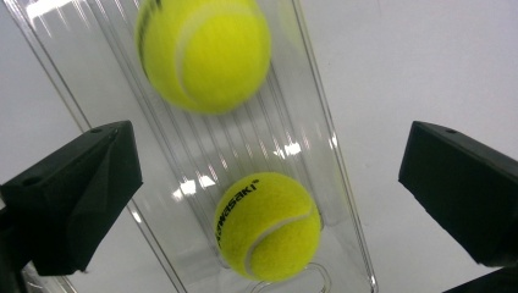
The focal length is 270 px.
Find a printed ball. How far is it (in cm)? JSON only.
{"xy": [269, 225], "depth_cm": 13.7}
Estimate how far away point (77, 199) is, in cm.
5.9
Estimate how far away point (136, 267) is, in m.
0.203
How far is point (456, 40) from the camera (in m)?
0.197
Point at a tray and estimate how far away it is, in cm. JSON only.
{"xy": [269, 133], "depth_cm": 19.2}
